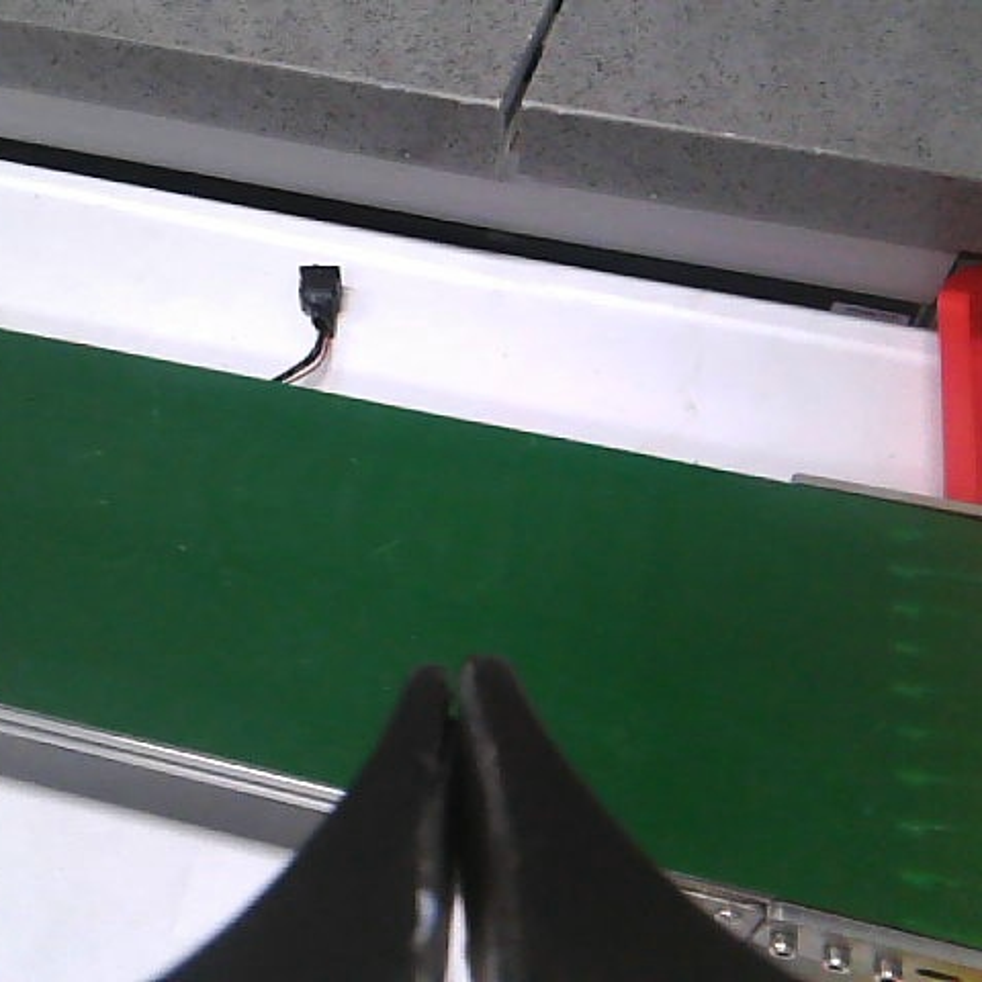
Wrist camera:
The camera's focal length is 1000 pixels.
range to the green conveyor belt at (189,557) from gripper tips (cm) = 24.6
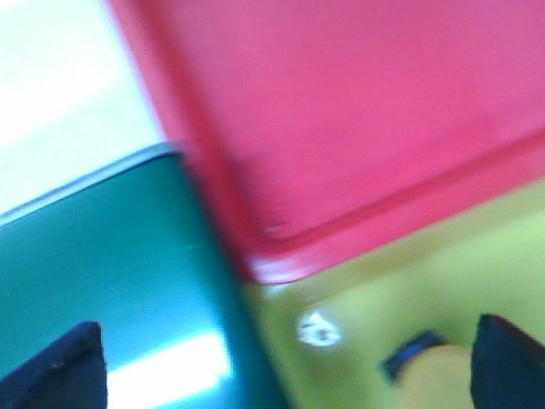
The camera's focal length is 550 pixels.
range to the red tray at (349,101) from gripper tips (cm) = 19.5
